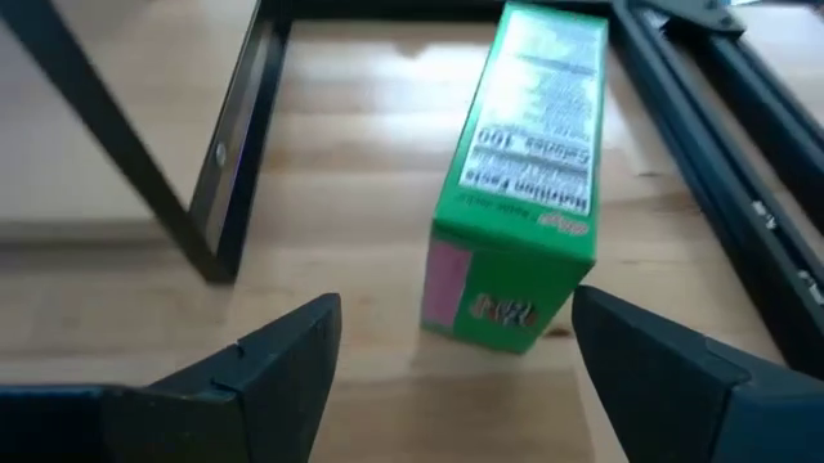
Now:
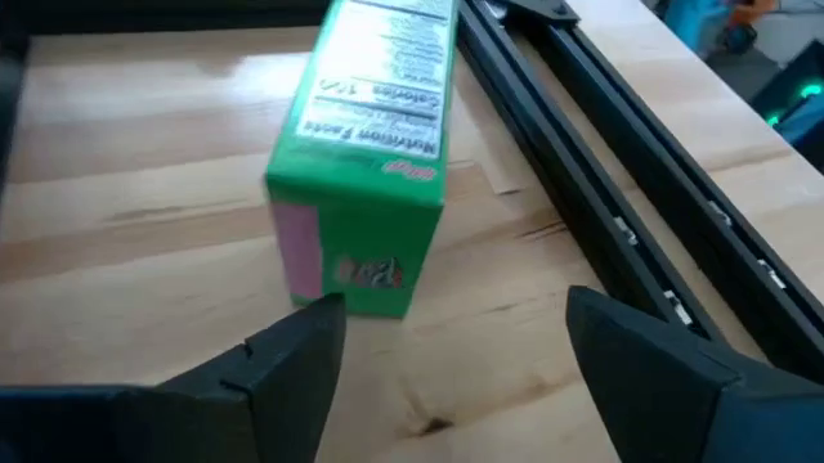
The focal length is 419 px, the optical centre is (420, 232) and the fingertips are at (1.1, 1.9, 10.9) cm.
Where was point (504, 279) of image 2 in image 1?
[632, 241]
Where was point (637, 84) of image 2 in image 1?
[805, 98]
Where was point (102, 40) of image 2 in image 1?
[333, 27]
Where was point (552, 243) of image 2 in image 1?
[684, 222]
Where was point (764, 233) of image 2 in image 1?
out of view
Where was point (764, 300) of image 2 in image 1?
out of view
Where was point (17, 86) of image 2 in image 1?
[280, 60]
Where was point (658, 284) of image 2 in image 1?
[793, 265]
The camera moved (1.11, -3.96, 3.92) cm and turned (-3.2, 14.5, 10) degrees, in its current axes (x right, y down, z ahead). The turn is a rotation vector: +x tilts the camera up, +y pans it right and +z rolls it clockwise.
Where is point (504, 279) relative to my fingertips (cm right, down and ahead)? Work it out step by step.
Match in image 1: (632, 241)
Lens distortion: small
With the camera's turn undone = (632, 241) rotated by (3.2, -14.5, -10) degrees = (509, 193)
Parallax in y = 193 - 279 = -86 px
Pixels from centre = 193 - 232 = -39 px
Depth = (focal length × move down - pixels from centre × move ahead) / parallax = (419 × (-3.96) - (-39) × 3.92) / (-86) = (-1659.24 - (-152.88)) / (-86) = -1506.36 / (-86) = 17.5 cm
Right of the camera = (x - centre x) × depth / focal length = (504 - 420) × 17.5 / 419 = 3.5 cm
Down from the camera = (y - centre y) × depth / focal length = (279 - 232) × 17.5 / 419 = 2.0 cm
From the fingertips = (right, down, depth) - fingertips = (3.5, 2.0, 17.5) - (1.1, 1.9, 10.9) = (2.4, 0.1, 6.6) cm
Between the fingers? no
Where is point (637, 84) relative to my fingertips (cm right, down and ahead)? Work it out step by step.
Match in image 1: (805, 98)
Lens distortion: small
With the camera's turn undone = (805, 98) rotated by (3.2, -14.5, -10) degrees = (625, 48)
Parallax in y = 48 - 84 = -36 px
Pixels from centre = 48 - 232 = -184 px
Depth = (focal length × move down - pixels from centre × move ahead) / parallax = (419 × (-3.96) - (-184) × 3.92) / (-36) = (-1659.24 - (-721.28)) / (-36) = -937.96 / (-36) = 26.1 cm
Right of the camera ≈ 13.7 cm
Down from the camera ≈ -9.4 cm
From the fingertips = (right, down, depth) - fingertips = (13.7, -9.4, 26.1) - (1.1, 1.9, 10.9) = (12.6, -11.3, 15.2) cm
Between the fingers? no
